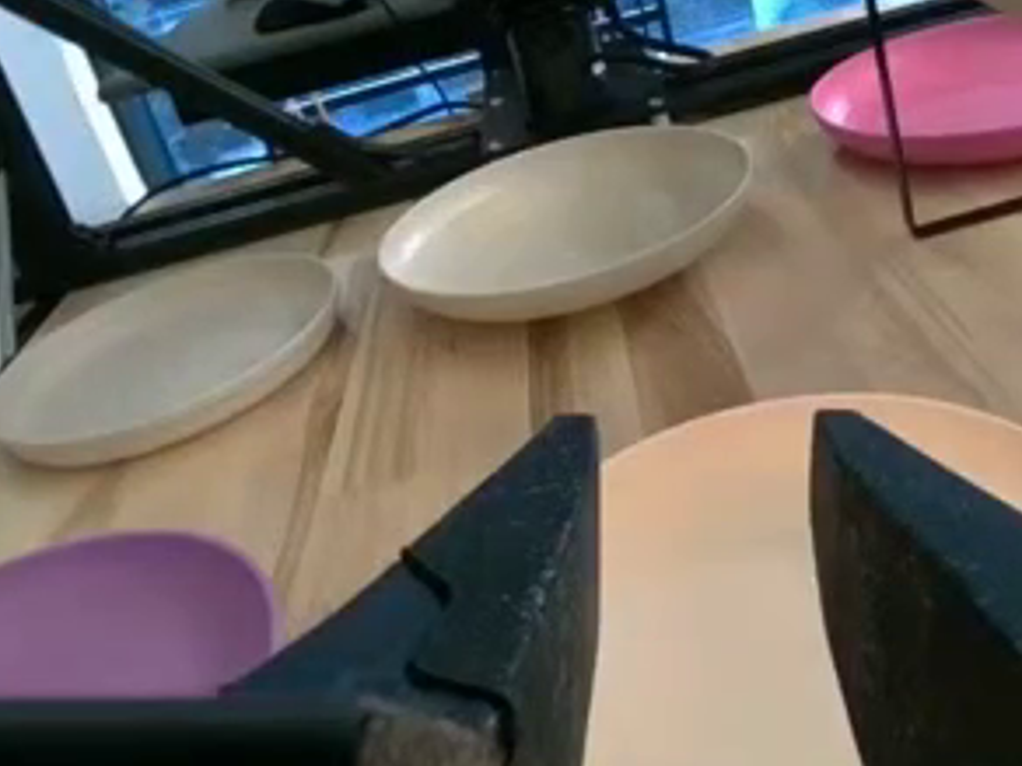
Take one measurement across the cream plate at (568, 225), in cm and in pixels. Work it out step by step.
True size ≈ 19.5 cm
Edge pixels: (388, 281), (750, 170)
Apparent size = √((750 - 388)² + (281 - 170)²) = 379 px
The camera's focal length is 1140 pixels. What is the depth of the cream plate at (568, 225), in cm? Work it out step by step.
Depth = focal length · true size / apparent size = 1140 · 19.5 / 379 = 58.7 cm
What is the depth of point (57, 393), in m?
0.61
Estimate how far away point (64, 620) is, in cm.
40.8
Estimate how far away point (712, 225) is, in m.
0.54
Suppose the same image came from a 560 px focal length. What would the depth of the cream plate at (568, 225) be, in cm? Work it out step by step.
Depth = focal length · true size / apparent size = 560 · 19.5 / 379 = 28.8 cm
